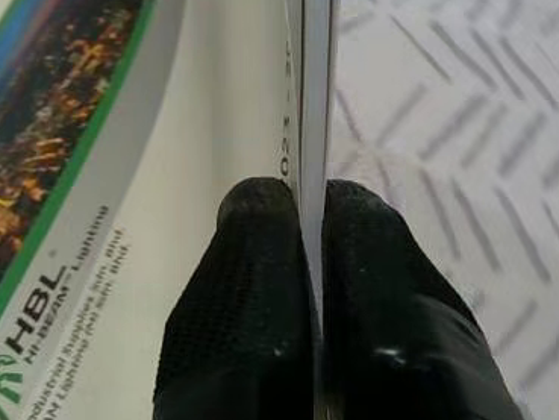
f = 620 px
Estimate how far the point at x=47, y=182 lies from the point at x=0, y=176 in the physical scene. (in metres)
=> Approximately 0.023 metres.
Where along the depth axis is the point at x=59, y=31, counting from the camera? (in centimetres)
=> Looks like 28.0 centimetres.
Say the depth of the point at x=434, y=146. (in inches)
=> Close to 9.3 inches.
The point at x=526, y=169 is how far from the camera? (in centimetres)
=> It's about 22.7 centimetres away.
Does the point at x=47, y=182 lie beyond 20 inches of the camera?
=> Nope
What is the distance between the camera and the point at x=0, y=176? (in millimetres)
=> The point at x=0, y=176 sits about 255 millimetres away.
